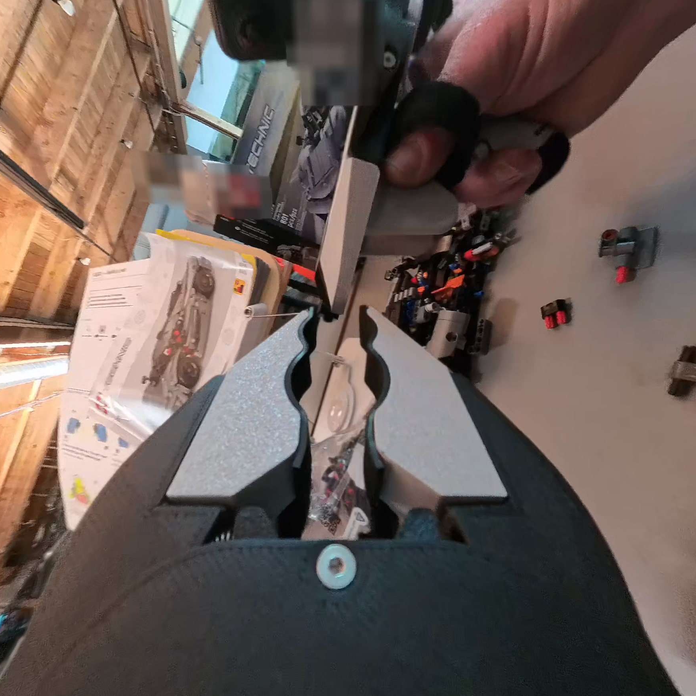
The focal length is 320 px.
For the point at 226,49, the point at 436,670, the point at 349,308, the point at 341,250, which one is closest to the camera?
the point at 436,670

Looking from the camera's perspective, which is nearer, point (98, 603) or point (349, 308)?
point (98, 603)

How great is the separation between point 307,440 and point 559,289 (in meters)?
0.225

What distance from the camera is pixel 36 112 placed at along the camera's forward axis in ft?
11.337

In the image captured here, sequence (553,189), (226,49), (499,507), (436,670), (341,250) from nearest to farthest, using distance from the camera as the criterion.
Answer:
(436,670) < (499,507) < (341,250) < (226,49) < (553,189)

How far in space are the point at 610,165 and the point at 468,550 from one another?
0.904ft

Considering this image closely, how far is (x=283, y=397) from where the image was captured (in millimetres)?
86

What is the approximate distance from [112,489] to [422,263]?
322mm

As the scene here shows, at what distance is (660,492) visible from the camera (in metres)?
0.152

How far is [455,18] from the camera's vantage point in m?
0.148

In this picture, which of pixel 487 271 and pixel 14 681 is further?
pixel 487 271

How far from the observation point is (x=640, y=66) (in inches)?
5.78

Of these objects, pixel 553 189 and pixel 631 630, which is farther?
pixel 553 189

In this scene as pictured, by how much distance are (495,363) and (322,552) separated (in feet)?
0.778

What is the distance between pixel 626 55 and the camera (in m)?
0.142

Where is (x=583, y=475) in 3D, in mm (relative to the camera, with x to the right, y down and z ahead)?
(129, 70, 180)

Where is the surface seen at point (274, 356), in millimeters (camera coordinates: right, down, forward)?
(-24, 2, 101)

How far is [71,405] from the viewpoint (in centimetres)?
49.5

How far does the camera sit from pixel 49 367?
386.2 centimetres

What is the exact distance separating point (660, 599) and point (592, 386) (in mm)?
98

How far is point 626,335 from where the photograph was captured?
0.595 ft

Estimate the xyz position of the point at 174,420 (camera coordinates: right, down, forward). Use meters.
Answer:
(-0.043, 0.018, 0.078)

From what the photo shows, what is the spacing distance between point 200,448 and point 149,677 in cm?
3.8
